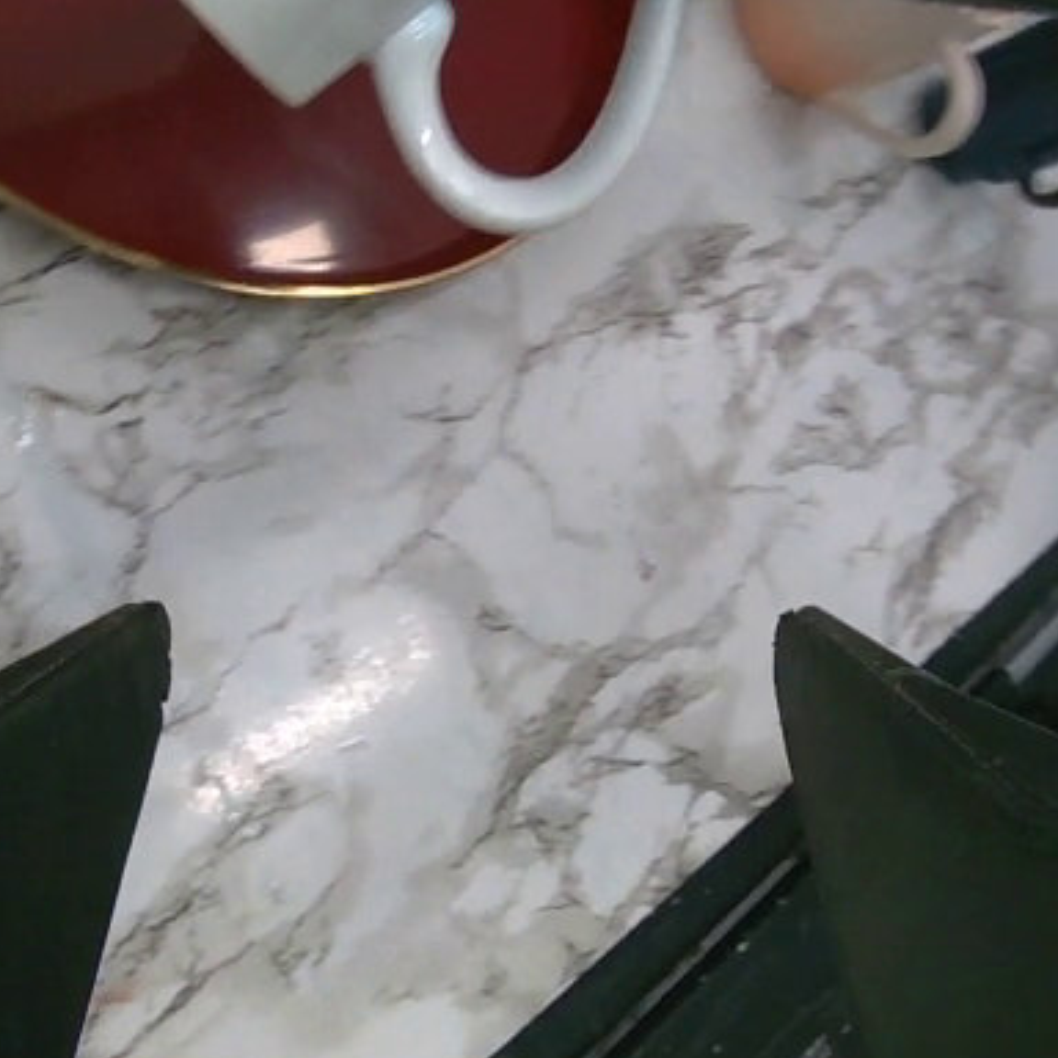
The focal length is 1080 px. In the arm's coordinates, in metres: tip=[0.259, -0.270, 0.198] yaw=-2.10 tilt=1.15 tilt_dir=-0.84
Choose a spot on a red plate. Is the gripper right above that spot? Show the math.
Red plate: at (1, 26)
Going straight down, the gripper lands at: (125, 662)
Gap right in the picture ~ -0.046 m
Gap up in the picture ~ 0.170 m
Picture right, in the arm's axes = (cos(yaw), sin(yaw)) = (cos(-2.10), sin(-2.10)) = (-0.505, -0.863)
Picture up, in the arm's axes = (-sin(yaw), cos(yaw)) = (0.863, -0.505)
Move = gap right * picture right + gap up * picture up = -0.046 * (-0.505, -0.863) + 0.170 * (0.863, -0.505) = (0.170, -0.046) m
New position = tip + move = (0.259, -0.270) + (0.170, -0.046) = (0.429, -0.316) m
Distance to move = sqrt(0.170**2 + (-0.046)**2) = 0.176 m
Lined up (within 0.02 m)? 0.176 >= 0.02, so no
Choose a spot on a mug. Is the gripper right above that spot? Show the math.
Mug: at (822, 39)
Going straight down, the gripper lands at: (125, 662)
Gap right in the picture ~ 0.246 m
Gap up in the picture ~ 0.249 m
Picture right, in the arm's axes = (cos(yaw), sin(yaw)) = (cos(-2.10), sin(-2.10)) = (-0.505, -0.863)
Picture up, in the arm's axes = (-sin(yaw), cos(yaw)) = (0.863, -0.505)
Move = gap right * picture right + gap up * picture up = 0.246 * (-0.505, -0.863) + 0.249 * (0.863, -0.505) = (0.091, -0.338) m
New position = tip + move = (0.259, -0.270) + (0.091, -0.338) = (0.350, -0.608) m
Distance to move = sqrt(0.091**2 + (-0.338)**2) = 0.350 m
Lined up (within 0.02 m)? 0.350 >= 0.02, so no
